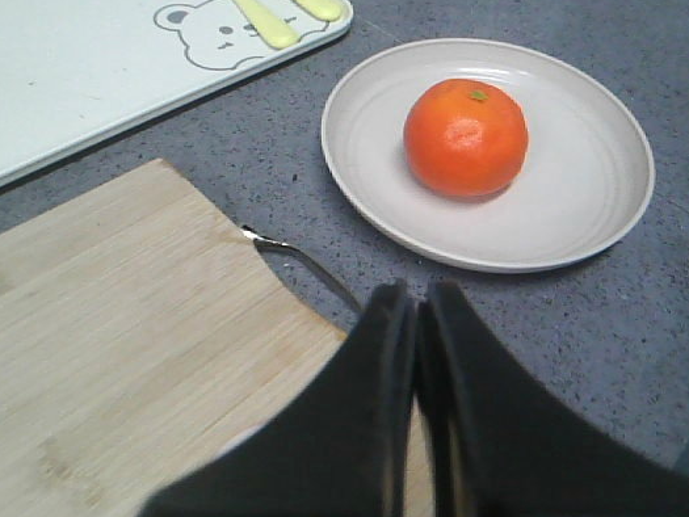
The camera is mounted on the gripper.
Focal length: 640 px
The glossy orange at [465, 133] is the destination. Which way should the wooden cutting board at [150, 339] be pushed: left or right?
right
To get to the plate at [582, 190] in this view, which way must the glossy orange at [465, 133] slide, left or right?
right
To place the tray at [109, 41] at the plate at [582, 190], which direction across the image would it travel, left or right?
right
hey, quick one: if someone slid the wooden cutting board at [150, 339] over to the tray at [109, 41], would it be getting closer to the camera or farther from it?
farther
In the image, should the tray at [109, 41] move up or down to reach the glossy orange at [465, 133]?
down
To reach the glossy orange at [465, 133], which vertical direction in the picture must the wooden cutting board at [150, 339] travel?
up
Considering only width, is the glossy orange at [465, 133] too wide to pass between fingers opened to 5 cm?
yep
